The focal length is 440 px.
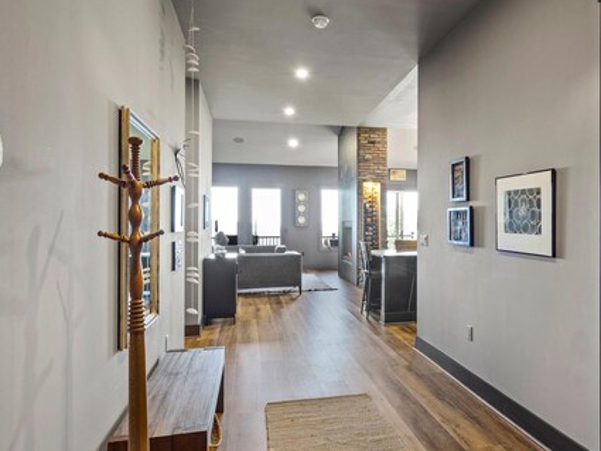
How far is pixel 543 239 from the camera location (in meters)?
2.44

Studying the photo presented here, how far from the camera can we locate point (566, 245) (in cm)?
229

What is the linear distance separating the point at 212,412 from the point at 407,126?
7.25 m

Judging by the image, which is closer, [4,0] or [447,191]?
[4,0]

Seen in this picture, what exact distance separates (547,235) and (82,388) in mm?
2411

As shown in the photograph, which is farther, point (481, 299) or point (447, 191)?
point (447, 191)

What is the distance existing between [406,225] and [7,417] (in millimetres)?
12938

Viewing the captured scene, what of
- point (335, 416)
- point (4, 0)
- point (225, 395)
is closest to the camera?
point (4, 0)

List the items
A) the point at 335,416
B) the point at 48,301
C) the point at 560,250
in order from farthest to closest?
the point at 335,416 → the point at 560,250 → the point at 48,301

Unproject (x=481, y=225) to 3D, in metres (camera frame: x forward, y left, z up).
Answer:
(3.21, -1.39, 0.00)

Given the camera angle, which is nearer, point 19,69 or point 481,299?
point 19,69

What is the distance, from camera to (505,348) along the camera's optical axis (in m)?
2.87

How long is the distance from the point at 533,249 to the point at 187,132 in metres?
3.54

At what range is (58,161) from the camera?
5.21 ft

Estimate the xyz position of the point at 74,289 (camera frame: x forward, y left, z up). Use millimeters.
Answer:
(1713, 803, -233)

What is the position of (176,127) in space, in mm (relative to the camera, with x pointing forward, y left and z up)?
(3761, 980, 785)

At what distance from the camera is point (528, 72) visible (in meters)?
2.65

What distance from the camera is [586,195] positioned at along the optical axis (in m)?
2.15

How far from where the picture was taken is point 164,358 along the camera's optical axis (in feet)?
10.2

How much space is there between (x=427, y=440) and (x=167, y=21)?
3379mm

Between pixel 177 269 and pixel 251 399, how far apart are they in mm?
1205

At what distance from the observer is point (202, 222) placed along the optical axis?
20.4 ft

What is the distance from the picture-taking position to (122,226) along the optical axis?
2.20 meters
